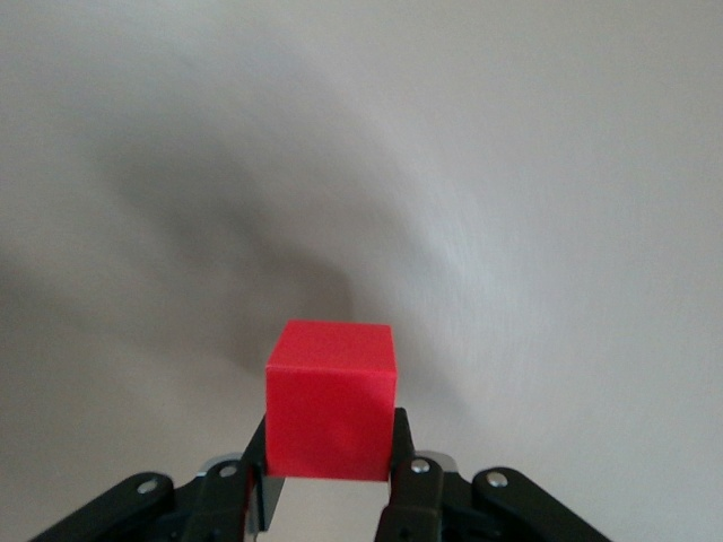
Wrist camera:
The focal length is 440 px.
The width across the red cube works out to 1.4 inches.
